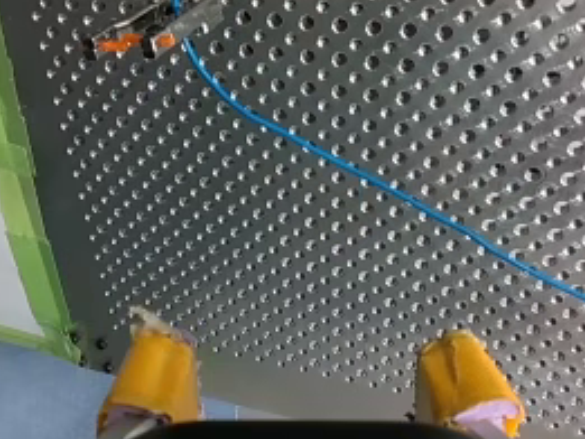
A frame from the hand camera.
Compare the spot at (23, 404) with the spot at (435, 32): which one is closer to the camera?
spot at (435, 32)

is the spot at (384, 27) more distant from the lens than the spot at (335, 260)
Return a boolean.
false

Which is at a greater distance from the camera, the spot at (568, 375) or the spot at (72, 428)?
spot at (72, 428)

depth of the spot at (359, 325)
Give it in cm.
51.6

